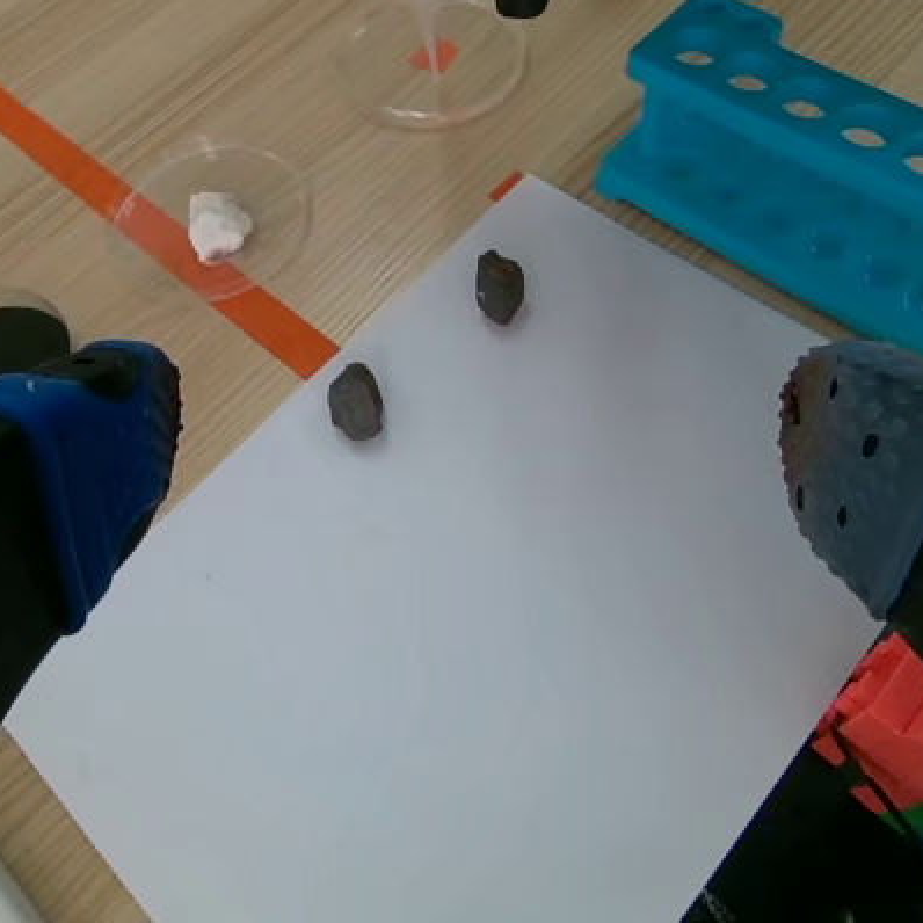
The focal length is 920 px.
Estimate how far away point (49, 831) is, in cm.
28.5
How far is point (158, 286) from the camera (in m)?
0.397
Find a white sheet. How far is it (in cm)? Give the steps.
Pixel: (532, 622)
Edges: (276, 411), (716, 864)
Apparent size = √((716 − 276)² + (864 − 411)²) = 632 px
Actual size ≈ 21.0 cm
Depth = focal length × actual size / apparent size = 920 × 21.0 / 632 = 30.6 cm
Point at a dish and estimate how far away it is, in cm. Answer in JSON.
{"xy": [372, 84], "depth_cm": 44.4}
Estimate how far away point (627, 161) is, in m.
0.374
